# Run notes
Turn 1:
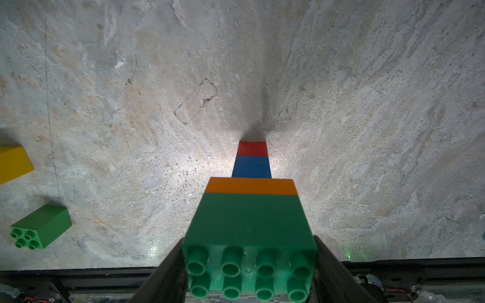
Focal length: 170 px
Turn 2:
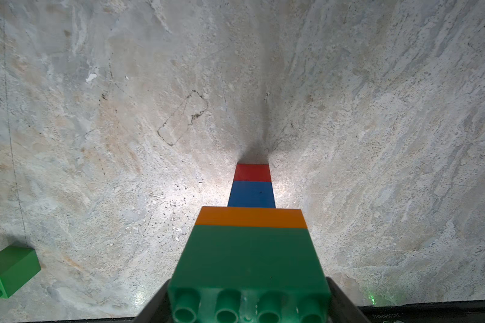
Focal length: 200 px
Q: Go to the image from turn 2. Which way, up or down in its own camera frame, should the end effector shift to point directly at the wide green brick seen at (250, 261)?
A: up
